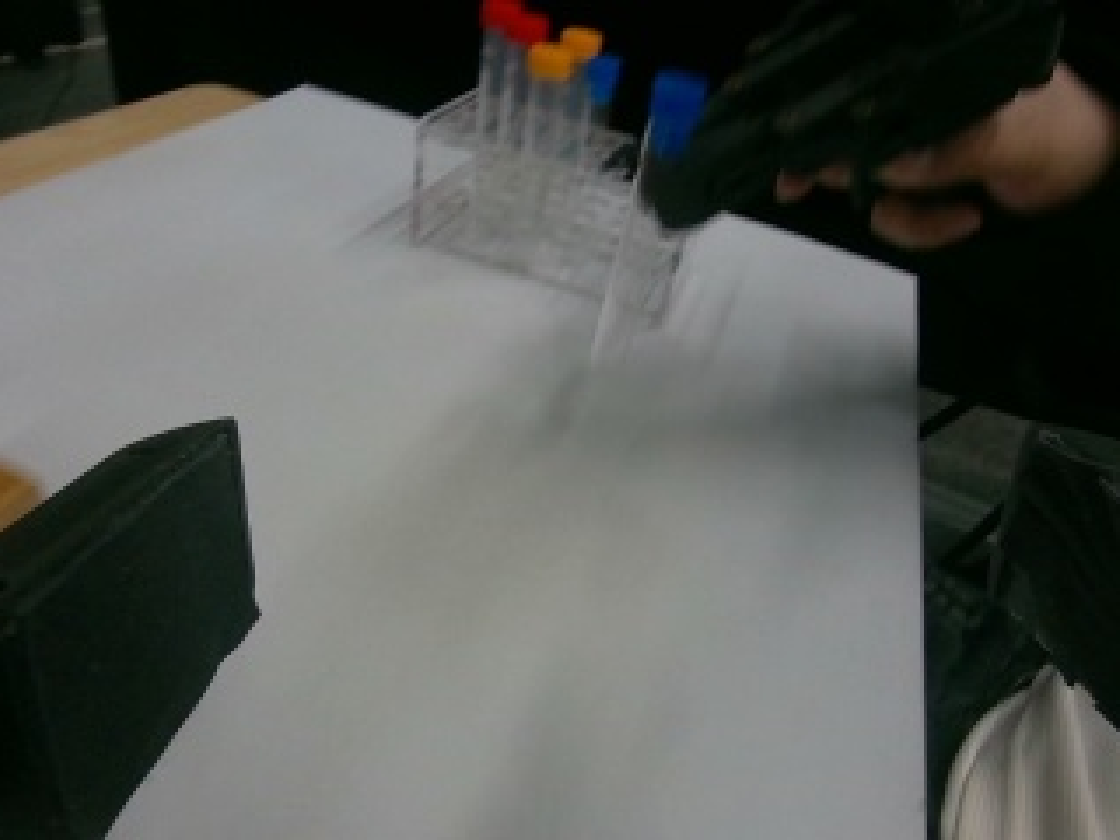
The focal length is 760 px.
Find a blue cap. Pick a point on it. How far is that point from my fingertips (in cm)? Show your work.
Where the fingertips would meet: at (614, 471), depth ≈ 11.4 cm
Blue cap: at (680, 89), depth ≈ 23.7 cm
Ahead = object depth − fingertip depth = 23.7 − 11.4 = 12.3 cm
Right of the fingertips ≈ 3.1 cm
Down from the fingertips ≈ -11.1 cm
Total distance = √(ahead² + right² + down²) = √(12.3² + 3.1² + (-11.1)²) = 16.9 cm
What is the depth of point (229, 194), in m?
0.458
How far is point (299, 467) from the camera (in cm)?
29.4
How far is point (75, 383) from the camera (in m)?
0.310
